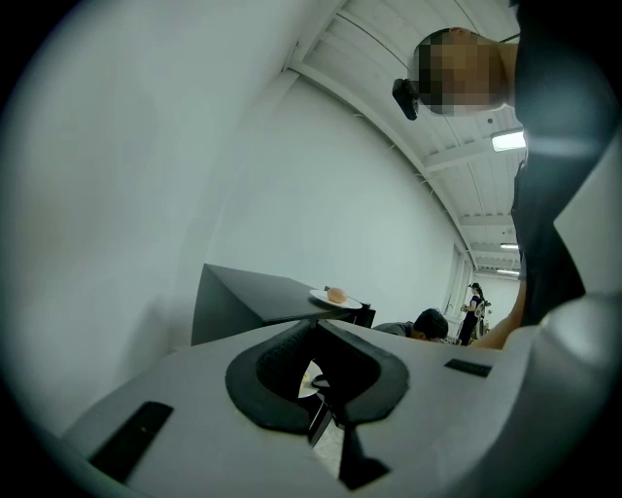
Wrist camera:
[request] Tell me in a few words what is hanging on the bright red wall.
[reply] The wall is white, not red, and looks bare.
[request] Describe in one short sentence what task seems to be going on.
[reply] Someone seems to be using a gripper device near a dark table to handle items there.
[request] depth check: point (x=362, y=123) beyond the spot seen at (x=320, y=295)? Reply YES or NO.
[reply] YES.
[request] Estimate the distance between the camera and the spot seen at (x=243, y=302). Round it. Write numbers in words.
[reply] Twenty-one centimetres.
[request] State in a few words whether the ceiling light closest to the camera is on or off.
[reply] It is switched on.
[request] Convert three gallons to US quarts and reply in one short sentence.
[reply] Three gallons equal 12 US quarts.
